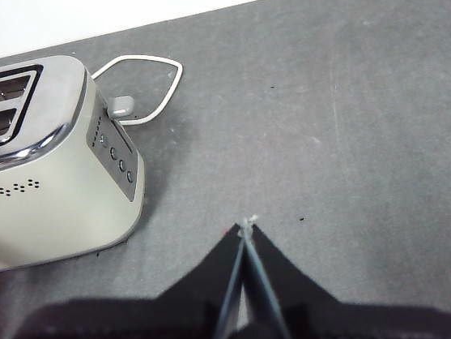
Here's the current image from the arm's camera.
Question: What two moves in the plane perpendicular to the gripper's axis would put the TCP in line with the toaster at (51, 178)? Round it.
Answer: Left by 18 centimetres; down by 6 centimetres

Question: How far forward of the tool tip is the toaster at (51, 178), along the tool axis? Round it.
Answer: 18 centimetres

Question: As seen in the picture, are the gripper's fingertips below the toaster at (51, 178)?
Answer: Yes

